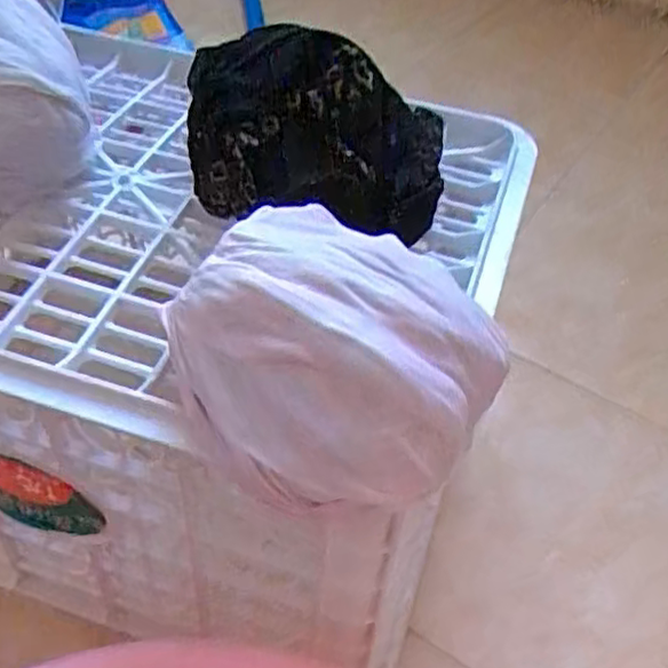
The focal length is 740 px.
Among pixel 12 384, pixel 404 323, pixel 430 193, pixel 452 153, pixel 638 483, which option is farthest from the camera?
pixel 638 483

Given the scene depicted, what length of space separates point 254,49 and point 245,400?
214 mm

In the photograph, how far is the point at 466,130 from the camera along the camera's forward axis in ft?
1.689

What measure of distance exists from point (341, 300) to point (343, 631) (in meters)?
0.246

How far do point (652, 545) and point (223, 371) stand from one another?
0.450m

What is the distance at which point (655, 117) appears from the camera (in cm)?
120.9

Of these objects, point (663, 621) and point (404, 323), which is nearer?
point (404, 323)

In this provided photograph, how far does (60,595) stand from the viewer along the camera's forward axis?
534 millimetres

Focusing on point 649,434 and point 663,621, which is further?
point 649,434

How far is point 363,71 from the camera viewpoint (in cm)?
41.1

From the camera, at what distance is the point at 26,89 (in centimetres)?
38.1

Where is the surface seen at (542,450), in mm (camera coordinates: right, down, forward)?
(185, 103, 654)

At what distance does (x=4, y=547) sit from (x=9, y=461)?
12.4cm

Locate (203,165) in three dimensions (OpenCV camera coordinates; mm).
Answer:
(-73, -93, 413)

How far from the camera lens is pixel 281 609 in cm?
44.5

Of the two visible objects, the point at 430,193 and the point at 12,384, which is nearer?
the point at 12,384

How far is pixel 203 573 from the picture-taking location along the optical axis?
1.458ft

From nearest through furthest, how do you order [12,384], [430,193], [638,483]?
[12,384], [430,193], [638,483]

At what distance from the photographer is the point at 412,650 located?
531 mm

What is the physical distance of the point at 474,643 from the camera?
0.540 metres

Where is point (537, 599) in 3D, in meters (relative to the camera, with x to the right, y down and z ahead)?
(0.158, 0.206, 0.568)

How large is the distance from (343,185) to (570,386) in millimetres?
386

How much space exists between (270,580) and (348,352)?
20.1cm
